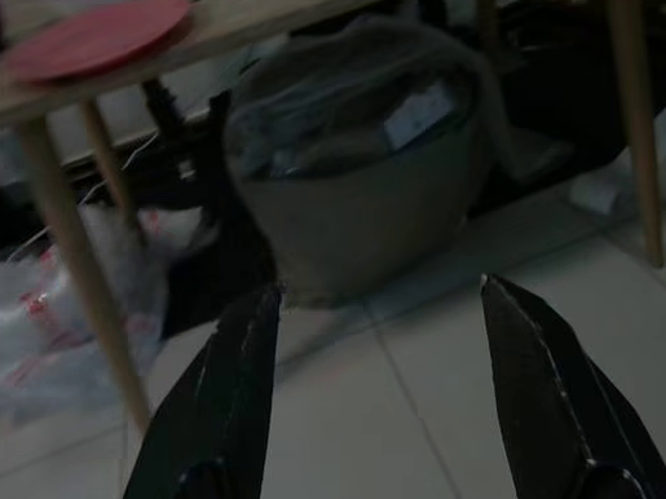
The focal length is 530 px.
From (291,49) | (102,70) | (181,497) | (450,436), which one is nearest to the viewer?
(181,497)

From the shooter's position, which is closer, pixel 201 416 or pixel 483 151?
pixel 201 416

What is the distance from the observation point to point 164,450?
71 millimetres

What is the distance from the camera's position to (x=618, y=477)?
0.219 feet

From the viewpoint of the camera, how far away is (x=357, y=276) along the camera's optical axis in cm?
99.3

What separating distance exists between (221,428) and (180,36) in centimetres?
53.5

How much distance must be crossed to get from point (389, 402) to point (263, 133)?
19.88 inches

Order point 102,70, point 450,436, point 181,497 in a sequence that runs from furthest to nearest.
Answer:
point 450,436, point 102,70, point 181,497

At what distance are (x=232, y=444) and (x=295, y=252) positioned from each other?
0.899m

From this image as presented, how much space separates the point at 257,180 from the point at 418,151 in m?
0.268

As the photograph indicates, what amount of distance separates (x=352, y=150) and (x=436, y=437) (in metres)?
0.471

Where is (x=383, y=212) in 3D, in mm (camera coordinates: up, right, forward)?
(62, 84, 879)

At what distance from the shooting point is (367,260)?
0.957 m

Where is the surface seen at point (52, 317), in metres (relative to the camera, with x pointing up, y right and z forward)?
(-0.126, -0.521, 0.990)

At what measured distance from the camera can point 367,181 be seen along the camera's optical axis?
2.739 feet

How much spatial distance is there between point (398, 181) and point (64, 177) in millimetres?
480

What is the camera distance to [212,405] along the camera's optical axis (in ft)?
0.253

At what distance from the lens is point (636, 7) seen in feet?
2.373

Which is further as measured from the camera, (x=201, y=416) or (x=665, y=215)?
(x=665, y=215)

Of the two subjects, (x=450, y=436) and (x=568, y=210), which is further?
(x=568, y=210)

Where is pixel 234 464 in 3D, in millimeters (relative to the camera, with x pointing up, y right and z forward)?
(-30, -14, 74)

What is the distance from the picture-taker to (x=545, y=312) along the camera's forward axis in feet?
0.302

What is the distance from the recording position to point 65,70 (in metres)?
0.496
